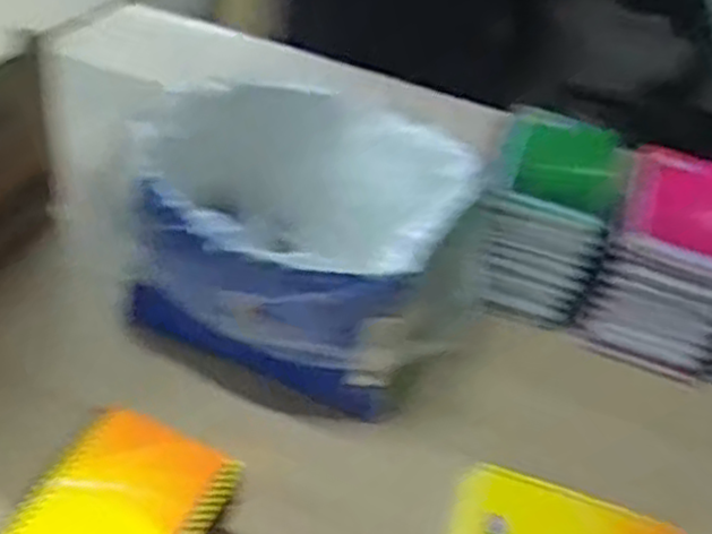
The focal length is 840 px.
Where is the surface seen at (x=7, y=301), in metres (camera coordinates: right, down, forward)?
(-0.277, 0.025, 0.639)

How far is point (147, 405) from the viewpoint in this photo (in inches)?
24.00

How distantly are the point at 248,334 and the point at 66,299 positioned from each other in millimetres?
160

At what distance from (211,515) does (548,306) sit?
0.40m

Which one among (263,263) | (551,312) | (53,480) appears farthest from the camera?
(551,312)

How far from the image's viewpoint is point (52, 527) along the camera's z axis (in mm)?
402

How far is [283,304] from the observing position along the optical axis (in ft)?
1.83

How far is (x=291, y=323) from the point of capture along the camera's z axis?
564 mm

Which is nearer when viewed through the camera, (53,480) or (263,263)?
(53,480)

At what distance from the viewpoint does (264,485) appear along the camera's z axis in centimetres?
57.0

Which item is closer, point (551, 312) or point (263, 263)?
point (263, 263)

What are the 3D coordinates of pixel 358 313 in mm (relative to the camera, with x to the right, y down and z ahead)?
(0, 31, 545)

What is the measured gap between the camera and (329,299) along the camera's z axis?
1.781 ft

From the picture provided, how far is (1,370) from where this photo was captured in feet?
1.97

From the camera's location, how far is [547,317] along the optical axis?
2.480 ft

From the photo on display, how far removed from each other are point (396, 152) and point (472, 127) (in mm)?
305

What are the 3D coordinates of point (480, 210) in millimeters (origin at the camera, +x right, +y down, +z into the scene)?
(94, -41, 720)

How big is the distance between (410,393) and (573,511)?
137 millimetres

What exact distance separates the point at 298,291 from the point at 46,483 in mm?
203

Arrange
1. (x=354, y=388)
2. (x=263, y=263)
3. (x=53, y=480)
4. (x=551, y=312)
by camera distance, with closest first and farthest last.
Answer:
(x=53, y=480)
(x=263, y=263)
(x=354, y=388)
(x=551, y=312)

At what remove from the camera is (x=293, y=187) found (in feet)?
2.47

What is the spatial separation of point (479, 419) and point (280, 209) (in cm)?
25.2
